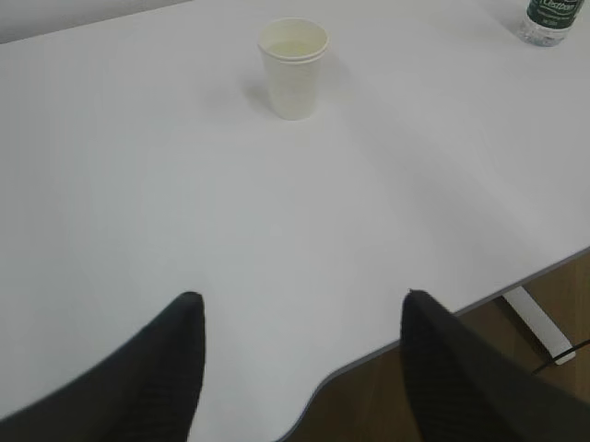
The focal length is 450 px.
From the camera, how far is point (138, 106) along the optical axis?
0.525 m

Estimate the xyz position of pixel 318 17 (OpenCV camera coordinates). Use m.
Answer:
(0.033, -0.263, 0.638)

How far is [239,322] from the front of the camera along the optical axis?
0.357 m

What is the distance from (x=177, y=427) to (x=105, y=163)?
16.45 inches

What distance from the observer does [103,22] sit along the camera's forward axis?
0.637 meters

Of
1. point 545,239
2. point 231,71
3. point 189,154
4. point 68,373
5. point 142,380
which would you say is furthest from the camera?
point 231,71

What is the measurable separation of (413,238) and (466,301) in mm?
69

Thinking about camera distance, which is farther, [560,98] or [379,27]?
[379,27]

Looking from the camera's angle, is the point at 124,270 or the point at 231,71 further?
the point at 231,71

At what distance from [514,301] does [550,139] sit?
29.60 inches

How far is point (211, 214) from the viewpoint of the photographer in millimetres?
425

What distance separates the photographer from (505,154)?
469 millimetres

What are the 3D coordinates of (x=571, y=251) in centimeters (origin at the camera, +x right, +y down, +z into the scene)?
(23.8, 4.0, 39.6)

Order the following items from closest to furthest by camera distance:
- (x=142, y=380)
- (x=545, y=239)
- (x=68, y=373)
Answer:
(x=142, y=380) → (x=68, y=373) → (x=545, y=239)

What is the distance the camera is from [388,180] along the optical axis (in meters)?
0.448

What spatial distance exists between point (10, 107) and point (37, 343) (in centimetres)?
30.9

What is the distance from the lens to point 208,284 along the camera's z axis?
0.378 m

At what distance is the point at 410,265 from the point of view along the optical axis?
1.271ft

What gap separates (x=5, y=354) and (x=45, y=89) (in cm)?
33.0

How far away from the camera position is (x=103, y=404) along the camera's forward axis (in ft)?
0.240

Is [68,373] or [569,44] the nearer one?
[68,373]

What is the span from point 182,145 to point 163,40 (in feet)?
0.679

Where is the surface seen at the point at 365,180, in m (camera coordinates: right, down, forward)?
(0.070, -0.026, 0.449)
